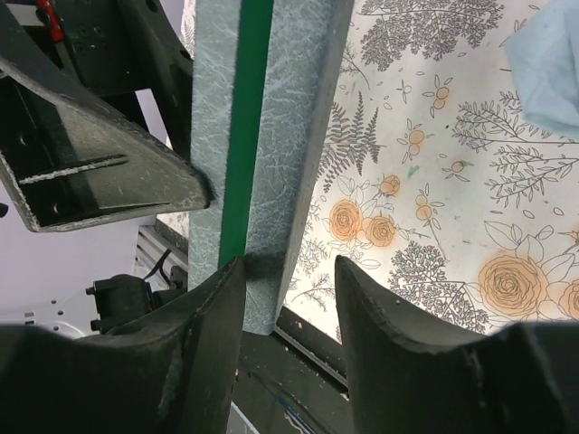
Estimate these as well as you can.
Input: From point (305, 93), how far is the case at (298, 108)? (in mm)
Output: 5
Input: The case at (298, 108): less than 73 millimetres from camera? Answer yes or no.
Output: No
Input: Is point (235, 402) farther from the camera than point (508, 71)? Answer yes or no.
Output: Yes
Input: Who is nearer to the camera, point (258, 134) or point (180, 226)?
Output: point (258, 134)
Input: What's the distance to point (31, 400) from the camera position? (in mm)
Output: 34
Input: Of point (305, 93) and point (448, 164), which has the smaller depth?
Output: point (305, 93)
